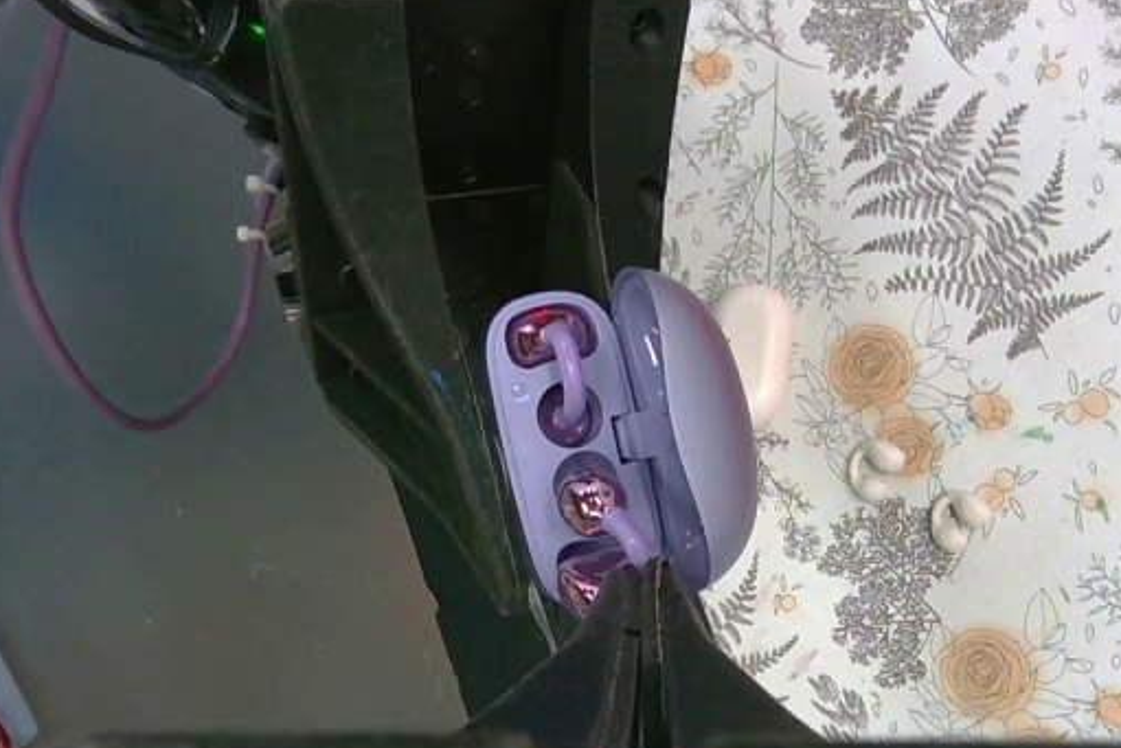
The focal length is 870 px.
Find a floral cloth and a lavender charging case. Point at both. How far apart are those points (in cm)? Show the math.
Floral cloth: pixel (1038, 178), depth ≈ 39.2 cm
Lavender charging case: pixel (674, 433), depth ≈ 15.4 cm
Difference across the image ≈ 21.5 cm
Depth difference = 39.2 - 15.4 = 23.8 cm
Total distance = sqrt(difference across the image^2 + depth difference^2) = sqrt(21.5^2 + 23.8^2) = 32.1 cm
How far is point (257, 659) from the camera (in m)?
0.469
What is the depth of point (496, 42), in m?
0.171
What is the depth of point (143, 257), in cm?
51.2
